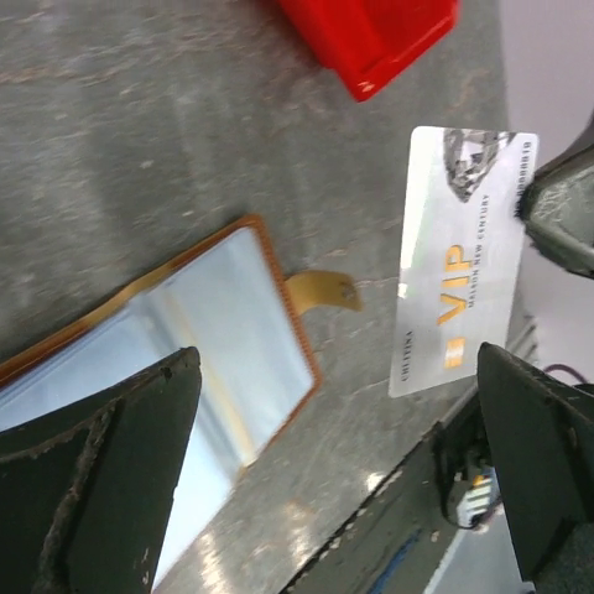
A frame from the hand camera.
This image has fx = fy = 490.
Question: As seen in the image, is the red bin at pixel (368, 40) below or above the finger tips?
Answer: In the image, the red bin at pixel (368, 40) is above the finger tips.

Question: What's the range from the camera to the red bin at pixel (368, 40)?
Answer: Its depth is about 25.5cm.

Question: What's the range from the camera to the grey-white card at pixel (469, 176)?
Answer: Its depth is about 14.9cm.

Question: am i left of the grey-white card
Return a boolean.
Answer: true

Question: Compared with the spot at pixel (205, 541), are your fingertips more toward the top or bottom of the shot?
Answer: The fingertips are nearer the top of the shot than the spot at pixel (205, 541).

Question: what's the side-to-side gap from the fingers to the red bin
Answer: 1.6cm to the right or so.

